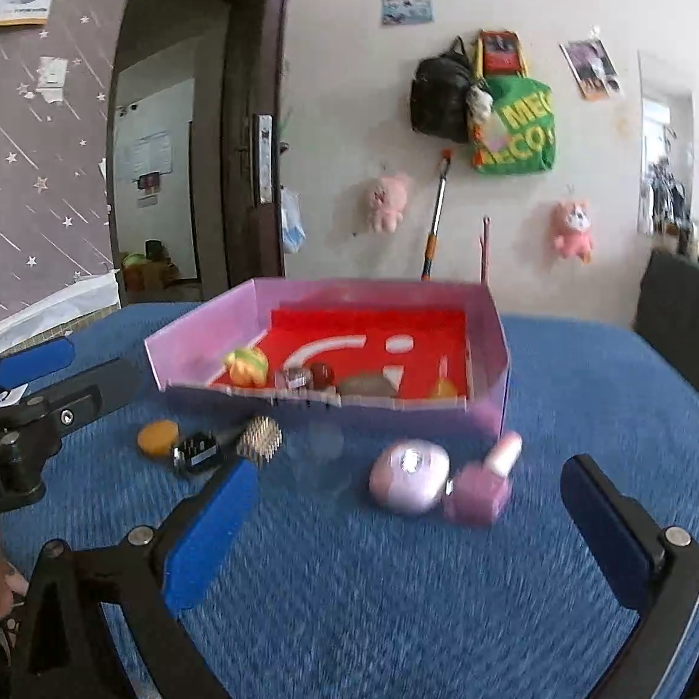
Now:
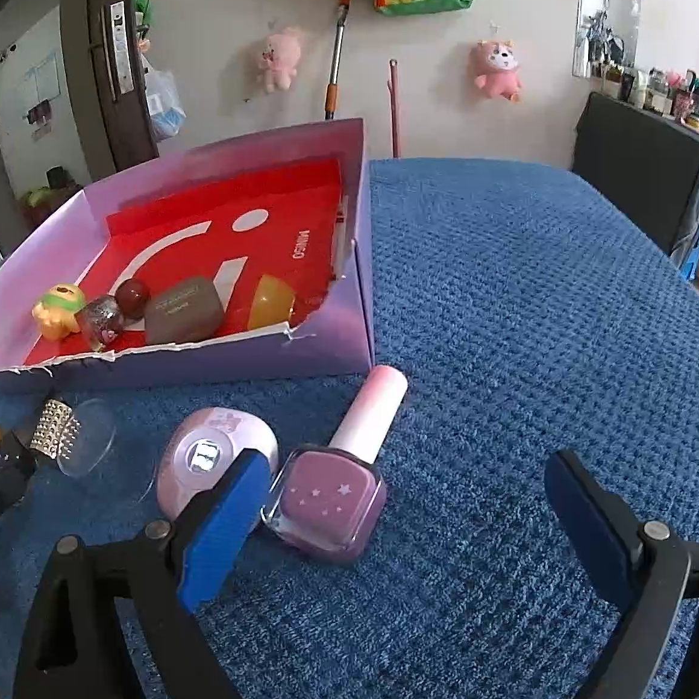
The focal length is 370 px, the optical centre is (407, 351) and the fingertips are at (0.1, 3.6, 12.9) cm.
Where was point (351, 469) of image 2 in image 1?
[497, 476]
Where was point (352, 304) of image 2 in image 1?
[499, 397]
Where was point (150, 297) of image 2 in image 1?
[334, 377]
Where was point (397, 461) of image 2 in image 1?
[514, 486]
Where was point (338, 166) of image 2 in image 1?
[465, 316]
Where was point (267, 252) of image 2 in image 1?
[419, 367]
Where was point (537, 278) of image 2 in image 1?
[596, 403]
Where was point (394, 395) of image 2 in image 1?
[516, 447]
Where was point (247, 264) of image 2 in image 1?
[405, 372]
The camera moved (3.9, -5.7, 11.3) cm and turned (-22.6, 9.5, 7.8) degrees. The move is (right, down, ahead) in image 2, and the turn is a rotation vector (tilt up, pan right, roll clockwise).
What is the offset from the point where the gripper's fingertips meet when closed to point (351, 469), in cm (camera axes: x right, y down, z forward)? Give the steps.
Match in image 1: (497, 476)
Lens distortion: small
Corrected for the turn = (497, 476) rotated by (22.6, -9.5, -7.8) degrees = (436, 316)
Parallax in y = 316 - 469 = -153 px
Pixels from centre = 316 - 351 = -35 px
Depth = (focal length * move down - pixels from centre * move ahead) / parallax = (370 * (-5.7) - (-35) * 11.3) / (-153) = (-2109 - (-395.5)) / (-153) = -1713.5 / (-153) = 11.2 cm
Right of the camera: about -1.8 cm
Down from the camera: about 3.7 cm
From the fingertips = (right, down, depth) - fingertips = (-1.8, 3.7, 11.2) - (0.1, 3.6, 12.9) = (-1.9, 0.1, -1.7) cm
Between the fingers? yes
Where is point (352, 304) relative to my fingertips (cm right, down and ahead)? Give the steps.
Match in image 1: (499, 397)
Lens distortion: small
Corrected for the turn = (499, 397) rotated by (22.6, -9.5, -7.8) degrees = (433, 240)
Parallax in x = 433 - 352 = 81 px
Pixels from centre = 433 - 407 = 26 px
Depth = (focal length * move right - pixels from centre * move ahead) / parallax = (370 * 3.9 - 26 * 11.3) / 81 = (1443 - 293.8) / 81 = 1149.2 / 81 = 14.2 cm
Right of the camera = (x - centre x) * depth / focal length = (352 - 407) * 14.2 / 370 = -2.1 cm
Down from the camera = (y - centre y) * depth / focal length = (304 - 351) * 14.2 / 370 = -1.8 cm
From the fingertips = (right, down, depth) - fingertips = (-2.1, -1.8, 14.2) - (0.1, 3.6, 12.9) = (-2.2, -5.4, 1.3) cm
Between the fingers? no
